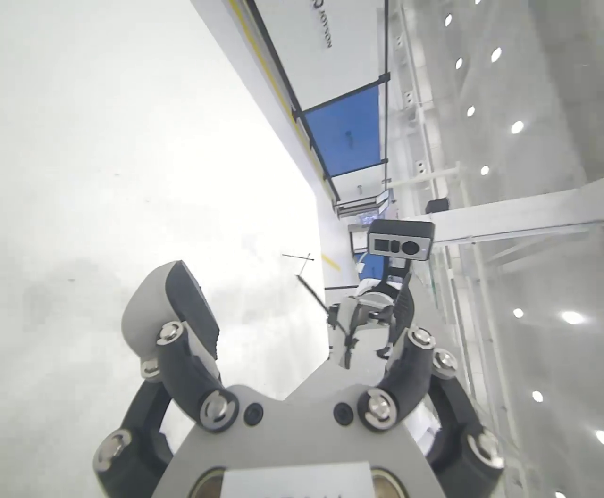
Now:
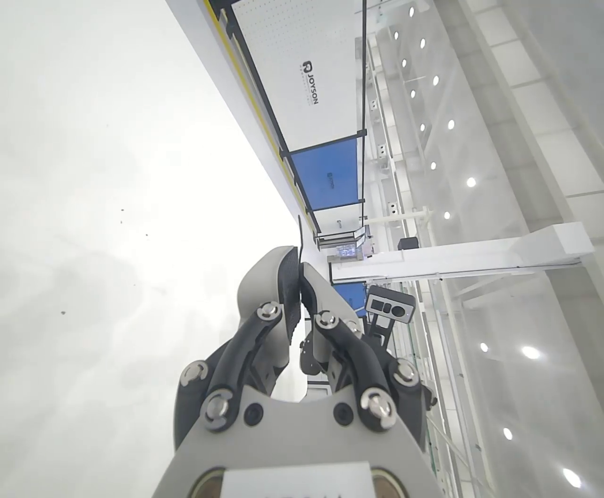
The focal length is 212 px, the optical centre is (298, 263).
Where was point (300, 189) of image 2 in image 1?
[316, 153]
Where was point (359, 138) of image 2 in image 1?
[382, 86]
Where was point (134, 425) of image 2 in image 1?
hidden
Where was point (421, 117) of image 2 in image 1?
[458, 50]
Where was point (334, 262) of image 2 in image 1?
[355, 231]
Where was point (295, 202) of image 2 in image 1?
[311, 168]
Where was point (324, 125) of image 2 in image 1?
[341, 73]
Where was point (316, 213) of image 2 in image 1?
[334, 179]
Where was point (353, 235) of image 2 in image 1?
[375, 200]
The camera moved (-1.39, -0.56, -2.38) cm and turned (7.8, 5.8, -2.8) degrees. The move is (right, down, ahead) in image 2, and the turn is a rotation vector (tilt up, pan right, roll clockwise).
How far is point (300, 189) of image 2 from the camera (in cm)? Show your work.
Same point in image 1: (316, 153)
Lens distortion: small
Without the rotation = (316, 153) rotated by (-7.8, -5.8, 2.8) degrees = (298, 188)
Parallax in x = 298 - 300 = -2 px, too small to triangulate
Depth by eye: about 293.5 cm
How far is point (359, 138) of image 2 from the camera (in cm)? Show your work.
Same point in image 1: (382, 86)
Lens distortion: small
Without the rotation = (382, 86) rotated by (-7.8, -5.8, 2.8) degrees = (358, 138)
Parallax in x = 358 - 359 = -1 px, too small to triangulate
Depth by eye: about 226.1 cm
